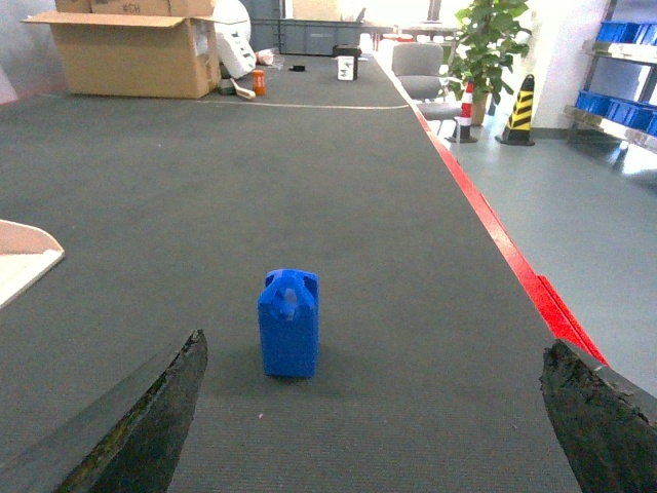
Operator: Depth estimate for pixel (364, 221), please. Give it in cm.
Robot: about 65.7 cm
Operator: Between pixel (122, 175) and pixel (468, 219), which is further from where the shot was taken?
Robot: pixel (122, 175)
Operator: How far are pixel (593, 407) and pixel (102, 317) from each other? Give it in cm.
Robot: about 46.3 cm
